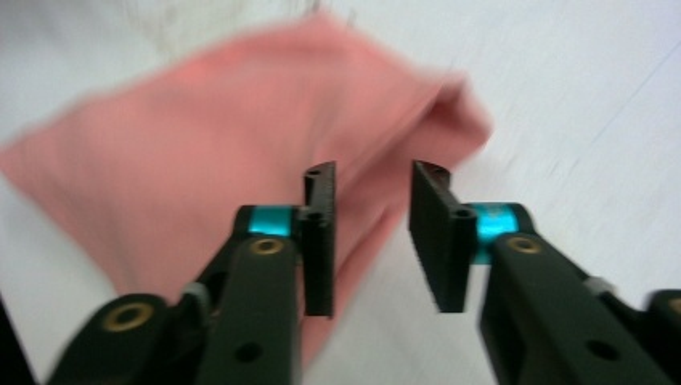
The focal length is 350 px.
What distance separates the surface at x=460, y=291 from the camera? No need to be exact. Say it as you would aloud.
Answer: three inches
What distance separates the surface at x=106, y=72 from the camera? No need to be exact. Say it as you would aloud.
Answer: nine inches
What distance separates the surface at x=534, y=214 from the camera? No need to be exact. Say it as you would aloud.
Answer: six inches
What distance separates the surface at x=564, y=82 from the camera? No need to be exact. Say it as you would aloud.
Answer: seven inches
